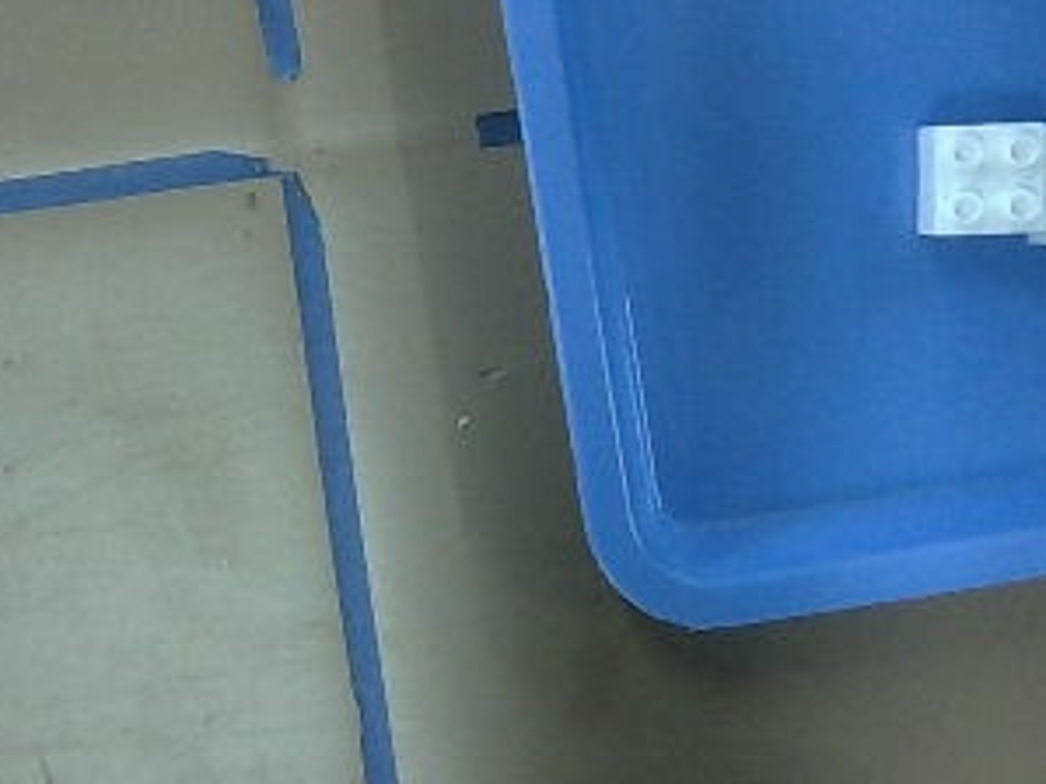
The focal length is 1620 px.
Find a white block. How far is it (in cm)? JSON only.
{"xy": [984, 187], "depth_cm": 47.4}
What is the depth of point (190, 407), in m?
0.502
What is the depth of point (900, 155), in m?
0.493
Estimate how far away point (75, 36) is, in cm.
48.9
